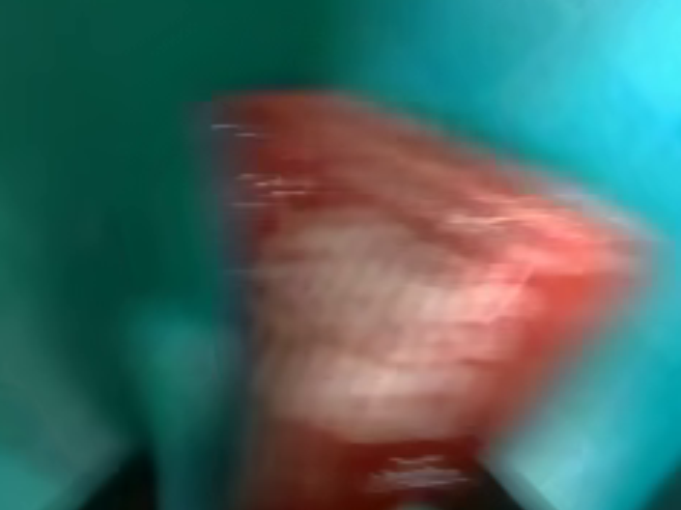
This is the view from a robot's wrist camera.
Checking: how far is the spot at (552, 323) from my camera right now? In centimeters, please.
Looking through the camera, the spot at (552, 323) is about 8.6 centimeters away.
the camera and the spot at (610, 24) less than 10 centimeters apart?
Yes
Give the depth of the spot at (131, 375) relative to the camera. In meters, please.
The spot at (131, 375) appears at a camera distance of 0.091 meters.
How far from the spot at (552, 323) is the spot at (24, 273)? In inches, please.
The spot at (24, 273) and the spot at (552, 323) sit about 1.9 inches from each other.
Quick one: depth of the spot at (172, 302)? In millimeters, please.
Looking through the camera, the spot at (172, 302) is about 87 millimeters away.
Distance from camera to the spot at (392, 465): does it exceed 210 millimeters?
No
